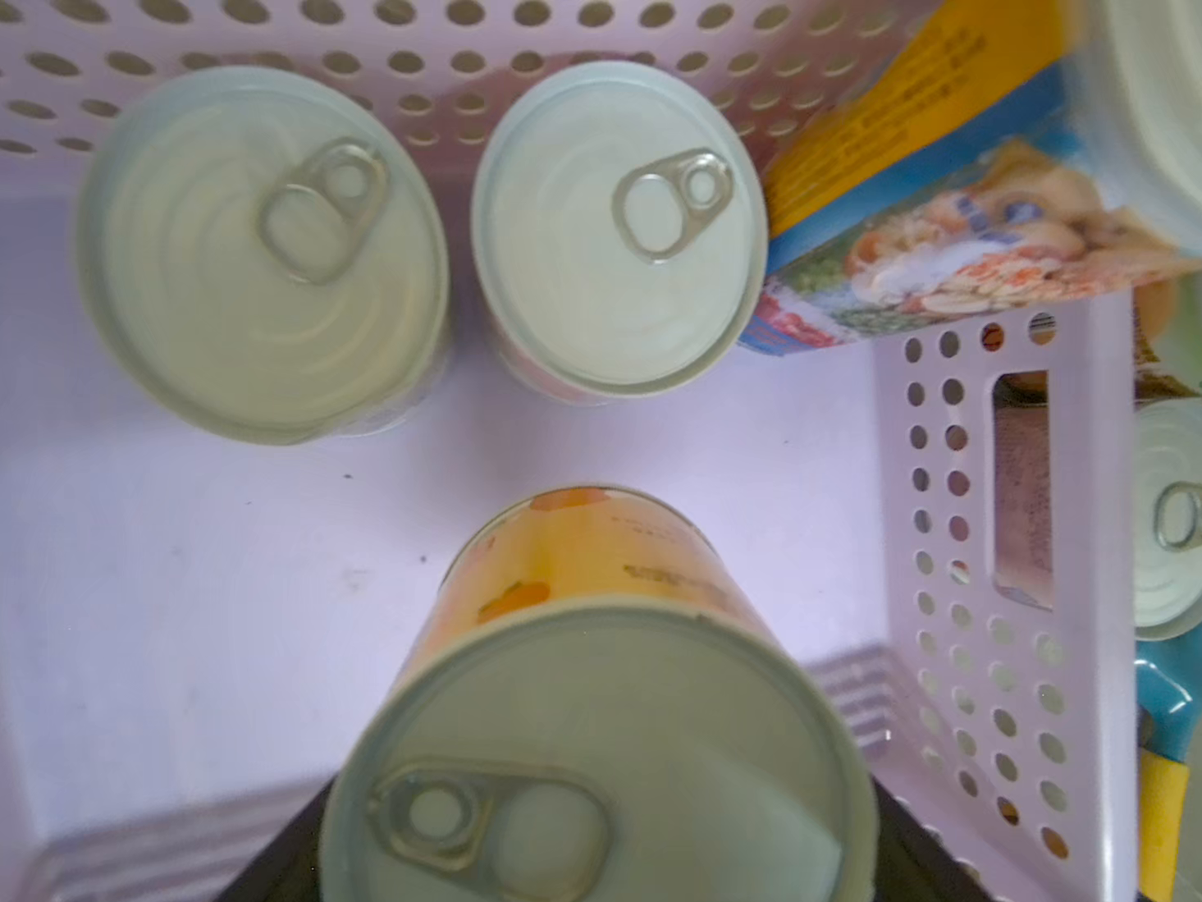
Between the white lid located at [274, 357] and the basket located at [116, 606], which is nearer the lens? white lid
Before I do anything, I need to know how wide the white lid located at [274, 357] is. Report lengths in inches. 2.9
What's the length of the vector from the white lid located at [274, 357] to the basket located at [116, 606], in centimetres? 11.4
